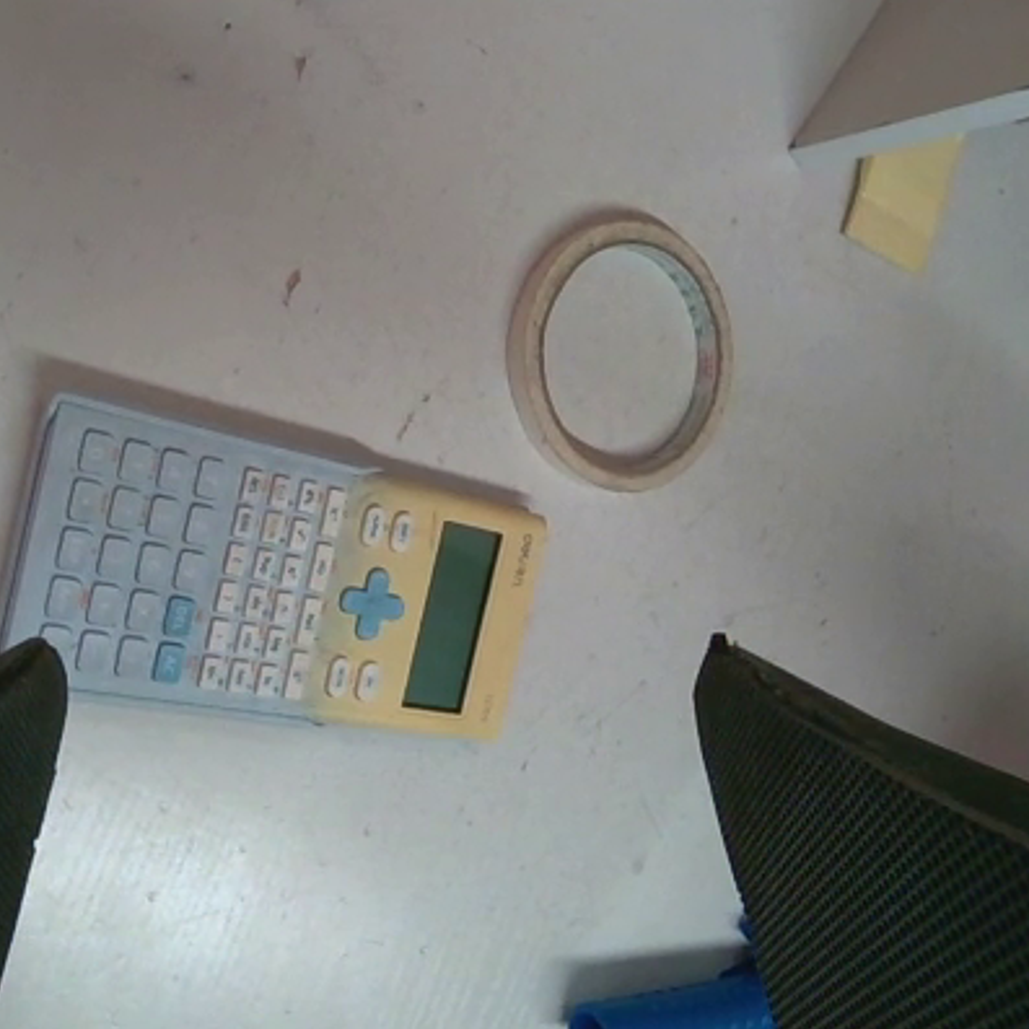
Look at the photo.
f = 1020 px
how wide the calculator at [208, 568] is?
The width across the calculator at [208, 568] works out to 7.7 cm.
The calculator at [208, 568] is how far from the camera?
The calculator at [208, 568] lies at roughly 28.2 cm from the camera.
